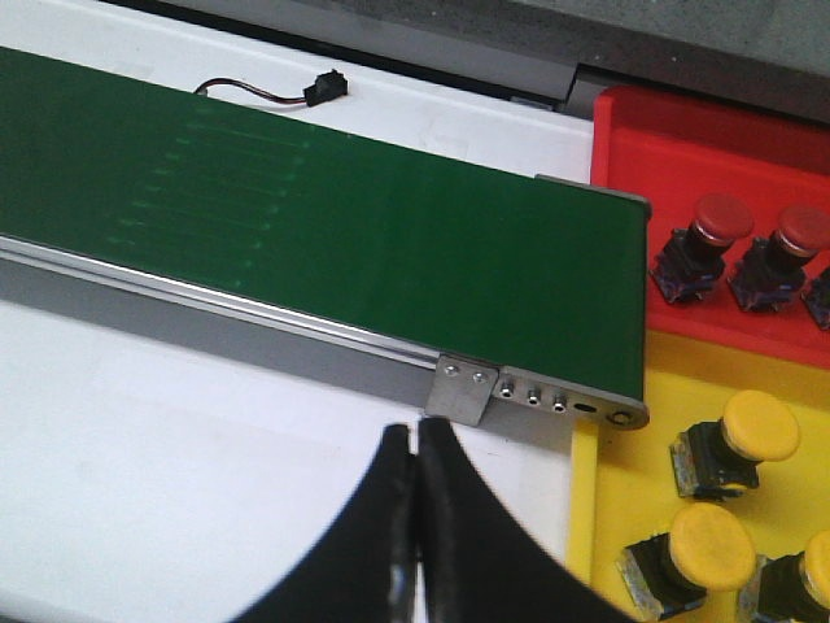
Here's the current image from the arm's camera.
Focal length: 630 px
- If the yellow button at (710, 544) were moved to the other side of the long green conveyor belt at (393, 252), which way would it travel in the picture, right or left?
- left
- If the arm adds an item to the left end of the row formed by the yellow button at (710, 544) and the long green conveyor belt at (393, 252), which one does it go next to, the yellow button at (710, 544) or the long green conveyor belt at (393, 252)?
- the long green conveyor belt
